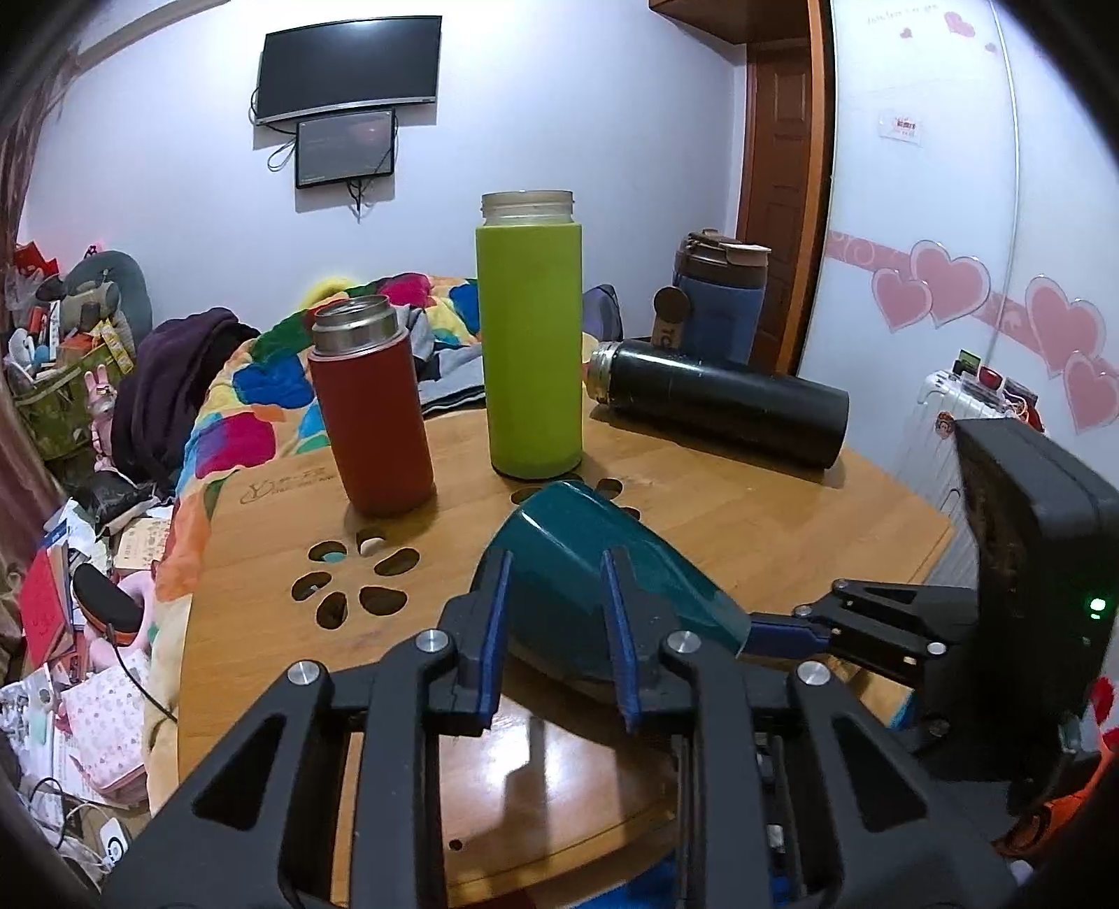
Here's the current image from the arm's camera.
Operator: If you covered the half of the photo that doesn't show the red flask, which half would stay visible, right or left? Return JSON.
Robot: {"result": "left"}
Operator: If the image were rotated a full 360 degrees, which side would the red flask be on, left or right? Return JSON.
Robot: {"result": "left"}
